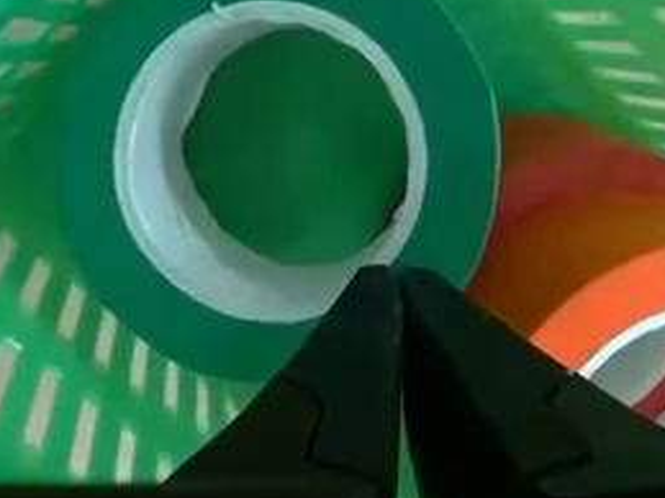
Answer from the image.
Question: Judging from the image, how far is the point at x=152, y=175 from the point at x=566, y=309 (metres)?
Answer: 0.06

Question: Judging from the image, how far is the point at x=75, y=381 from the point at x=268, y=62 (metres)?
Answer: 0.06

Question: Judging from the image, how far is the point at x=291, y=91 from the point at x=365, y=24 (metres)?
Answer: 0.02

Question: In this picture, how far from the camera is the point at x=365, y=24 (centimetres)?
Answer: 12

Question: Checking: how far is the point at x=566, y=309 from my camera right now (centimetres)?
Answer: 12

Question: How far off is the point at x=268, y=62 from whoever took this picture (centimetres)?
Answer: 13

